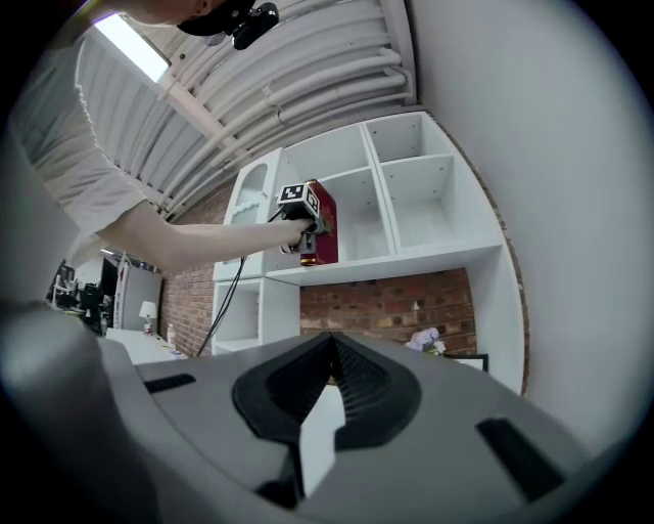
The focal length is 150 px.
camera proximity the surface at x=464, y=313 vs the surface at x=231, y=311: surface at x=464, y=313
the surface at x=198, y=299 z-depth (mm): 1104
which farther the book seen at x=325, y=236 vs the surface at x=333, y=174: surface at x=333, y=174
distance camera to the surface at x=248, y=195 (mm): 639
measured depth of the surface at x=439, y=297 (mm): 535
